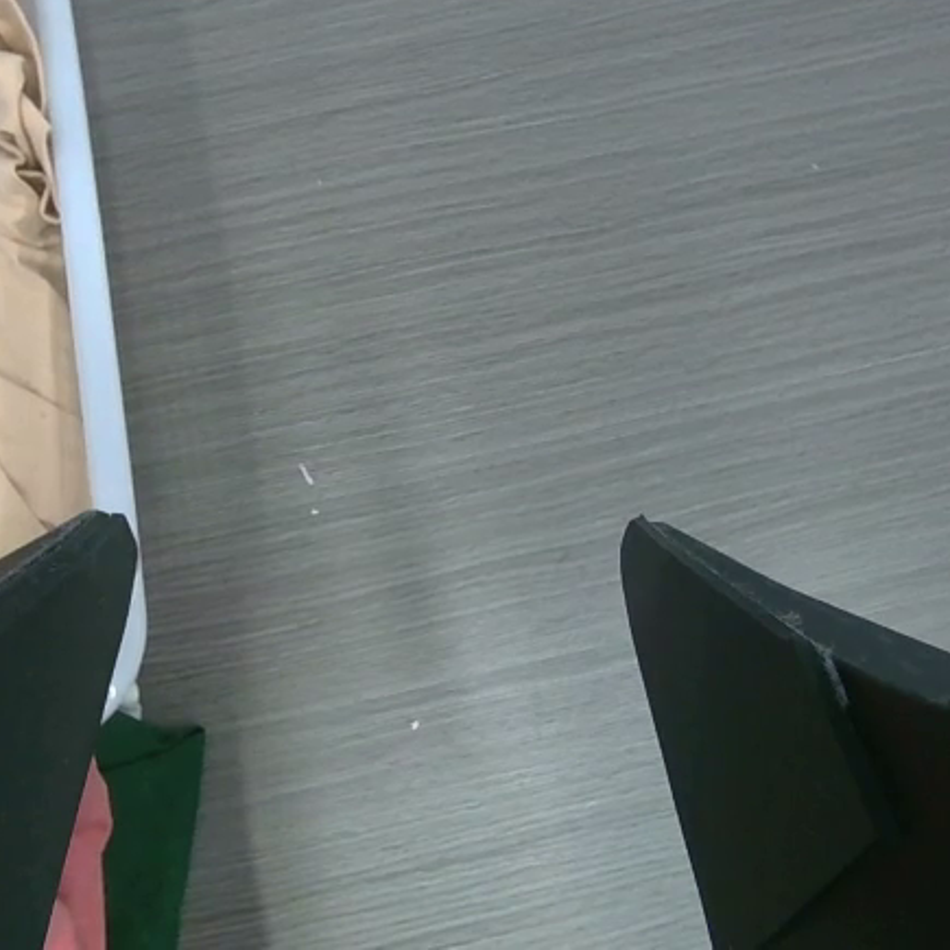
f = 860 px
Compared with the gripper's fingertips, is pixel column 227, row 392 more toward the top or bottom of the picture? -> top
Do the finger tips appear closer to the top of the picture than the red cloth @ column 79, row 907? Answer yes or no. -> yes
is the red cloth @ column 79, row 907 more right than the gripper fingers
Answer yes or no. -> no
